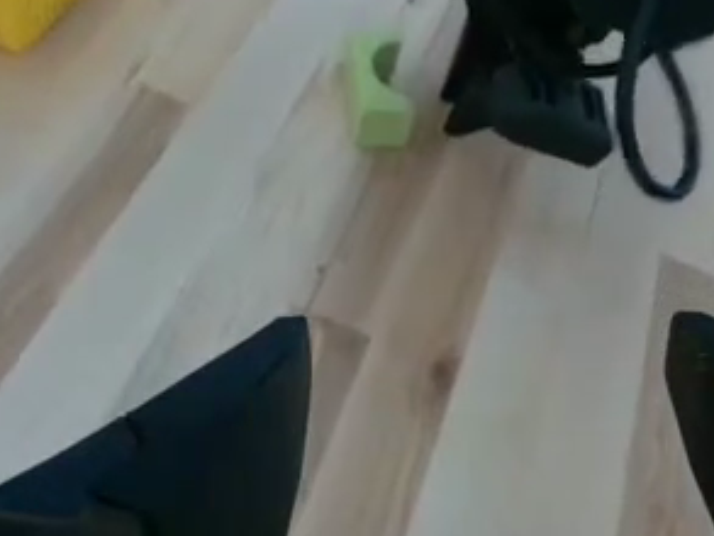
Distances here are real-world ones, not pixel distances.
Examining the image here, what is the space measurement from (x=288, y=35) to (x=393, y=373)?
0.216 meters

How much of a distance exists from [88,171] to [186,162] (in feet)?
0.151

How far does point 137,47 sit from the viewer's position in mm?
435

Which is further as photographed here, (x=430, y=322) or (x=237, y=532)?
(x=430, y=322)

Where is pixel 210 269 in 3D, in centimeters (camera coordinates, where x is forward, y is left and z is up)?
(37.5, 6.7, 0.0)

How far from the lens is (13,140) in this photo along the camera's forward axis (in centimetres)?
39.1

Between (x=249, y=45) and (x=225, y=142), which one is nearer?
(x=225, y=142)

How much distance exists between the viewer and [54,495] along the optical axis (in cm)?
6.4

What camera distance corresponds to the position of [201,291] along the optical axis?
36.9 cm

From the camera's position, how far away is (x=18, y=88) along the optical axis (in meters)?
0.406

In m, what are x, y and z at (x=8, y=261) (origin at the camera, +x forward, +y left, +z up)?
(0.360, 0.153, 0.003)

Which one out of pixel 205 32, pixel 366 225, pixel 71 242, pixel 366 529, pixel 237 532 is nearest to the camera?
pixel 237 532

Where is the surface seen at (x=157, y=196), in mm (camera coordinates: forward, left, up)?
(390, 96, 35)

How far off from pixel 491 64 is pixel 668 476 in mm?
208

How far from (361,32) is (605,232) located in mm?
188

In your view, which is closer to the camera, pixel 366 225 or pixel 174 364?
pixel 174 364

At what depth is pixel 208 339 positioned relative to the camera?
357mm

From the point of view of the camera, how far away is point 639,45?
0.918 feet

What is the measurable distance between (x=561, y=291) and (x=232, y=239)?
0.553 ft

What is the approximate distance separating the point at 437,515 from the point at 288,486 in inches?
10.07

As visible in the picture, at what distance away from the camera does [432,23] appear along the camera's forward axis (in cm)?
48.9

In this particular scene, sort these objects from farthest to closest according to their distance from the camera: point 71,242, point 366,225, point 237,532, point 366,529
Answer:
point 366,225 → point 71,242 → point 366,529 → point 237,532

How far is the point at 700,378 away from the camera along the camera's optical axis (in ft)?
0.307
